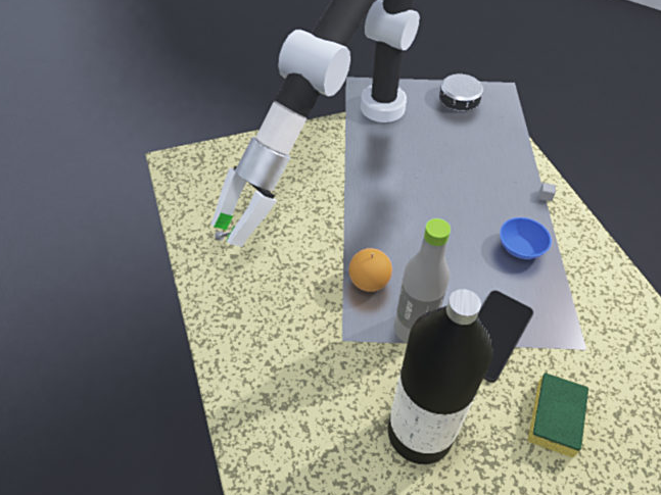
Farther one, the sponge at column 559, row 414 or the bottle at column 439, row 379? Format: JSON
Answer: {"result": "sponge"}
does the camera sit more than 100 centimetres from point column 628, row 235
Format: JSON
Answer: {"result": true}
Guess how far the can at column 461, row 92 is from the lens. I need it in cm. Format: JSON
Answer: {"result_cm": 123.4}
